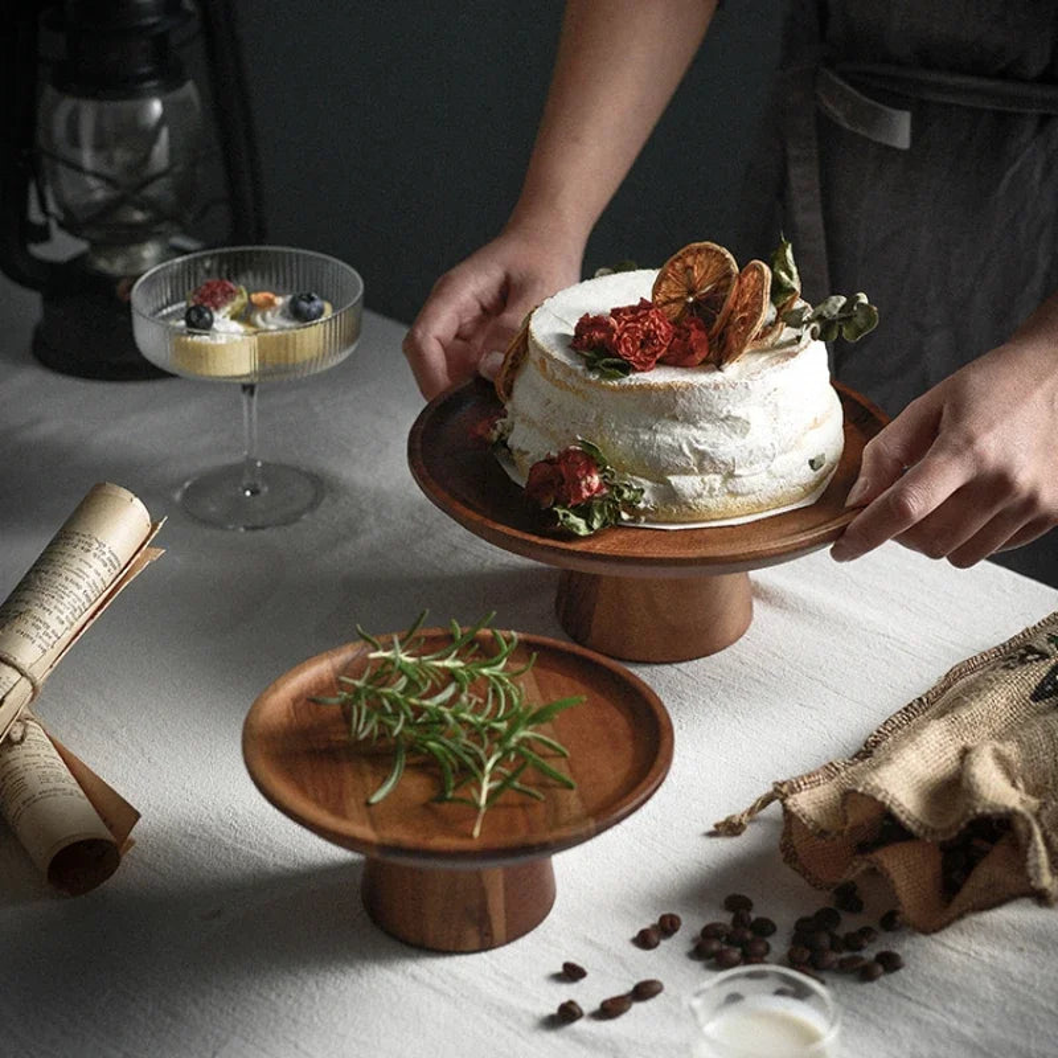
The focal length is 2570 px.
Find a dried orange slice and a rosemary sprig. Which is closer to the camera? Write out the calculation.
Dried orange slice: pixel (743, 311), depth ≈ 131.1 cm
Rosemary sprig: pixel (452, 714), depth ≈ 113.2 cm
Comparison: 113.2 < 131.1
Closer to the camera: rosemary sprig
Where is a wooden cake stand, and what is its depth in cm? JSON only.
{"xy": [626, 562], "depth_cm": 126.5}
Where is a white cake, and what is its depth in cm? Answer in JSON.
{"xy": [679, 415], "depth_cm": 130.5}
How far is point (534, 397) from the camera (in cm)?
134.2
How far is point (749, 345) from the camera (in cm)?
133.5
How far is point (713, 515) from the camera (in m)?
1.315
